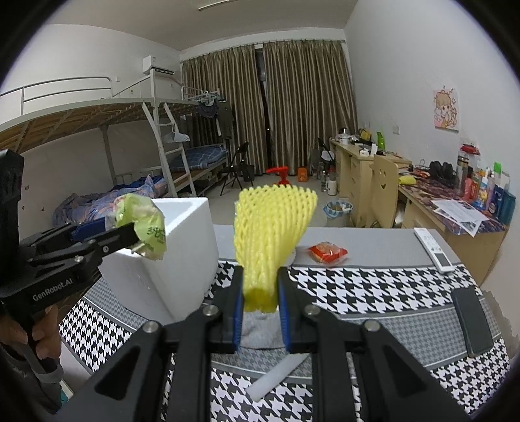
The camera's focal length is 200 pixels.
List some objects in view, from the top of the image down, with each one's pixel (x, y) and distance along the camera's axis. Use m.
brown curtain: [233, 71]; 3.004 m
brown curtain: [310, 94]; 3.015 m
gray cloth: [210, 111]; 2.600 m
brown curtain: [202, 131]; 3.677 m
wooden chair: [384, 206]; 1.014 m
red snack packet: [327, 253]; 0.394 m
white foam box: [166, 291]; 0.234 m
gray cloth: [260, 330]; 0.269 m
white plastic tube: [259, 388]; 0.181 m

